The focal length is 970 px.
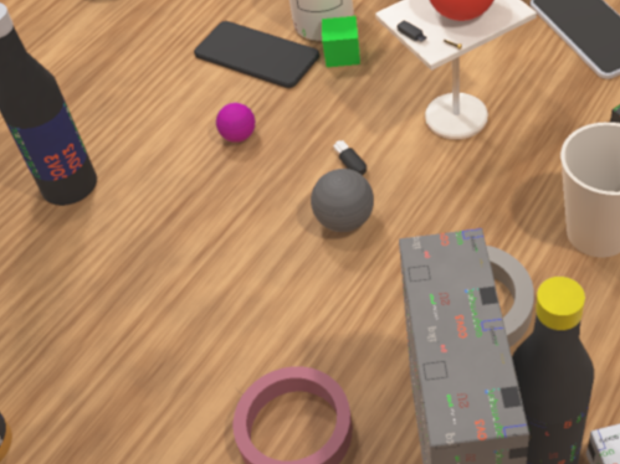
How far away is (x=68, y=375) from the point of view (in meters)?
0.903

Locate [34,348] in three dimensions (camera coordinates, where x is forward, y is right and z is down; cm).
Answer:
(92.7, -25.4, 10.7)

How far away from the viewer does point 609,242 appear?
34.85 inches

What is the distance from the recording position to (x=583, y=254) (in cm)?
91.3

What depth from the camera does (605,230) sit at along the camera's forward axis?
0.867m

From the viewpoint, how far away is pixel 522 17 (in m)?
0.915

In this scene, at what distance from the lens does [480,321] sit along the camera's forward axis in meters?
0.645

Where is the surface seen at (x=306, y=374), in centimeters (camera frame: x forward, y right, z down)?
(84.4, -0.3, 12.2)

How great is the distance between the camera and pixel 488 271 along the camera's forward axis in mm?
670

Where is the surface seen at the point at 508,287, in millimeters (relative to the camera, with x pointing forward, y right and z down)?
(896, 184, 51)

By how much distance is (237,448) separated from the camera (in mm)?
836

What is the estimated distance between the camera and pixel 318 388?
2.772 feet
